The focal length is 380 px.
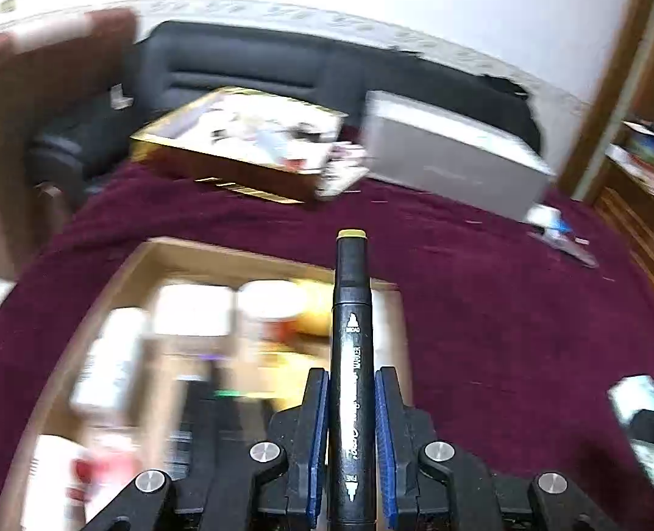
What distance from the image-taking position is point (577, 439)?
25.2 cm

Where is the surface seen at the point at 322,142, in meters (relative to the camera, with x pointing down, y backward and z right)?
(-0.183, -0.539, -0.008)

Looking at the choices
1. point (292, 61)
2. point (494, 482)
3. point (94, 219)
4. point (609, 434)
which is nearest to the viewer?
point (494, 482)

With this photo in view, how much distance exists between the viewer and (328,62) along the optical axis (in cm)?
133.0

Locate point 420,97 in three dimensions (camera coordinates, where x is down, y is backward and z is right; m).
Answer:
(-0.697, -1.398, 0.374)

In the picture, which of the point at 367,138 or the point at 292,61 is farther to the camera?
the point at 292,61

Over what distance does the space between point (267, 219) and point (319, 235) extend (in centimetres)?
5.9

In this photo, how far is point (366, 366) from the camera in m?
0.114

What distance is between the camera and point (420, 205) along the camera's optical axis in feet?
1.668

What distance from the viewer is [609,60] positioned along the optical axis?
46.06 inches

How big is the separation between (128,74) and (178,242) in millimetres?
1485

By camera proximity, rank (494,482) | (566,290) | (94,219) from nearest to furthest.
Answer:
(494,482), (94,219), (566,290)

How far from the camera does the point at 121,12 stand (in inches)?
47.27

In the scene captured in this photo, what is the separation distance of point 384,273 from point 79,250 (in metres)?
0.303

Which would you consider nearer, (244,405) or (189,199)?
(244,405)

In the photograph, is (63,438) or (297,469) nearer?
(297,469)

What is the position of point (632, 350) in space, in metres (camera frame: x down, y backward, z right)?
(0.107, -0.366, 0.406)

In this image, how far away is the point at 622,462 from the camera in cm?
23.4

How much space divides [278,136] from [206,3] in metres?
1.450

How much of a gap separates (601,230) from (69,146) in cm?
148.4

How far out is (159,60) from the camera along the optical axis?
127.0cm

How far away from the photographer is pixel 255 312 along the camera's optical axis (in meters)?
0.228

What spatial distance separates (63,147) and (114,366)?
114.5cm
